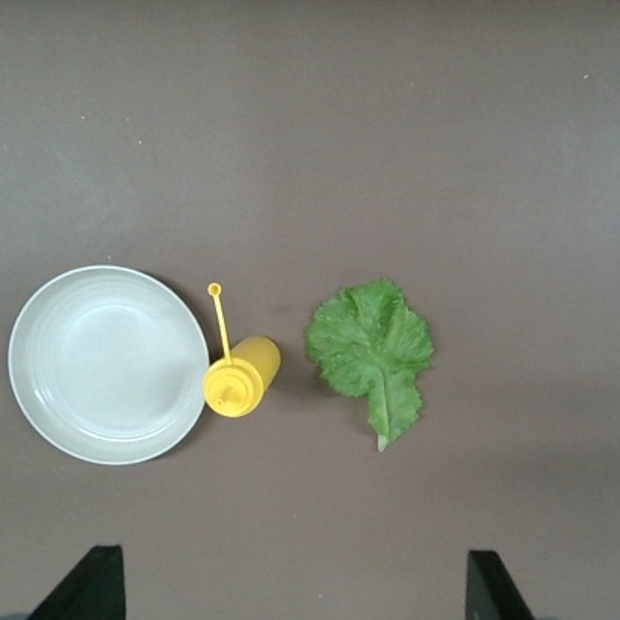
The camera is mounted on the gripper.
**Question:** Reading the objects left to right like words in a sentence, does the yellow squeeze bottle seen at 236,378 come after or before the green lettuce leaf?
A) after
B) before
**Answer:** B

**Question:** In a mirrored copy of this image, which would be further left, the green lettuce leaf or the yellow squeeze bottle seen at 236,378?
A) the yellow squeeze bottle
B) the green lettuce leaf
**Answer:** B

